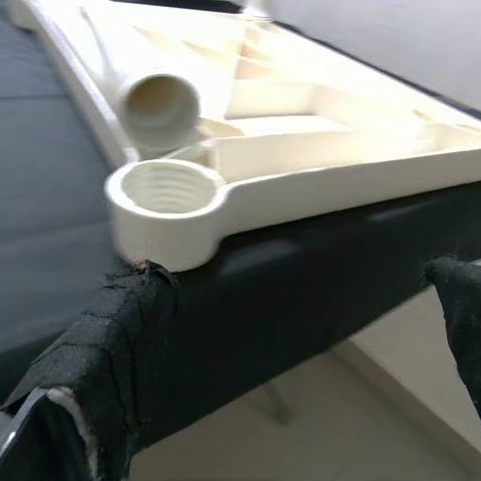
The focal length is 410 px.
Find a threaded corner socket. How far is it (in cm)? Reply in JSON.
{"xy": [165, 191], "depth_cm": 22.8}
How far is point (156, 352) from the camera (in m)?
0.09
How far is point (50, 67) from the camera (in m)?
0.43
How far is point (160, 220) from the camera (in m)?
0.19
